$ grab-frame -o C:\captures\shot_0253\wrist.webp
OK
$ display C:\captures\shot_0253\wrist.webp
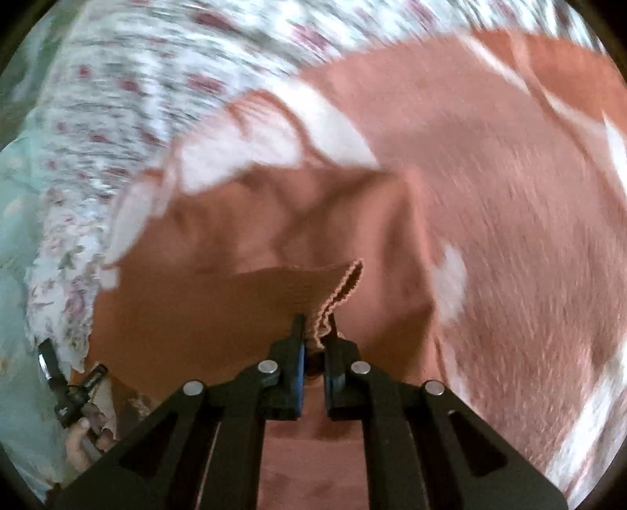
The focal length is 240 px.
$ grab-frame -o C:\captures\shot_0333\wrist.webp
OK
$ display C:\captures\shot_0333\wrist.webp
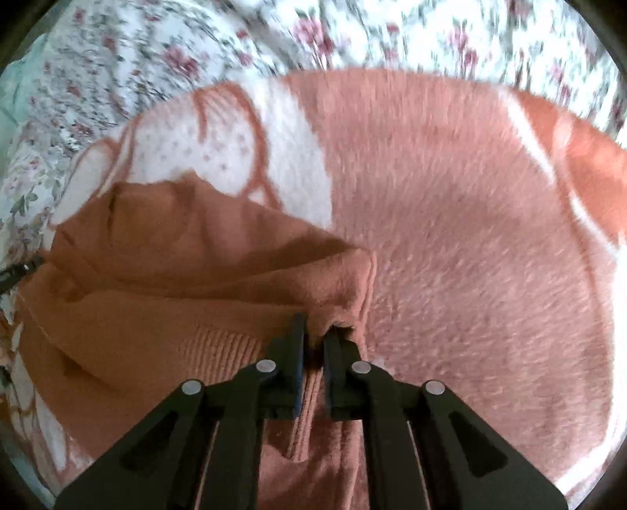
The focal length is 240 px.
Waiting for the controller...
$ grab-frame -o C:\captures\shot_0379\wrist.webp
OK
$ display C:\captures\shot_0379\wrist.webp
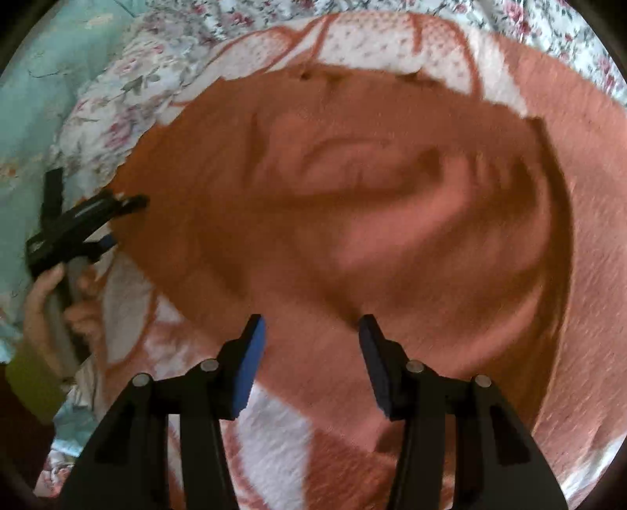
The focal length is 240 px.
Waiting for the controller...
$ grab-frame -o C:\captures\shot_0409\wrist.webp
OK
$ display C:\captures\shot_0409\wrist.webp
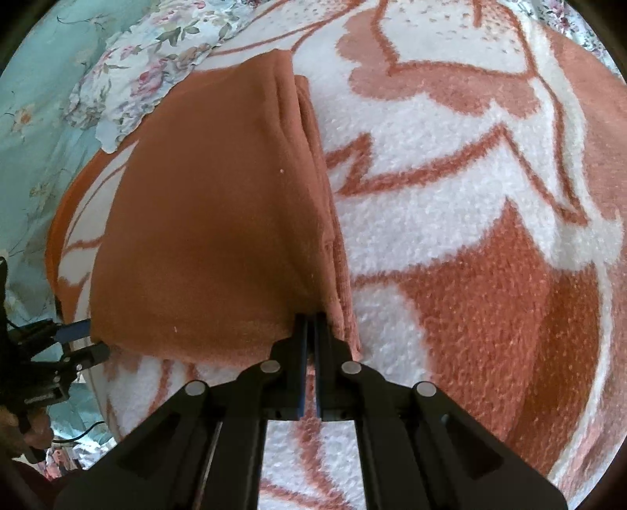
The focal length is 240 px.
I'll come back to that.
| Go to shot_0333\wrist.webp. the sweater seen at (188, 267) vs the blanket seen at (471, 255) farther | sweater |
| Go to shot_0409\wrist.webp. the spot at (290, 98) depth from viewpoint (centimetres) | 14.7 |
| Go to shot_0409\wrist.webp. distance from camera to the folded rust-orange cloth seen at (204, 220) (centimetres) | 13.7 |
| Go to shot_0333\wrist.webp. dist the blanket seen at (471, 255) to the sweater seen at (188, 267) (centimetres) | 20.0 |
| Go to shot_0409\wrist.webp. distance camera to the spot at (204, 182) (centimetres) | 14.6 |
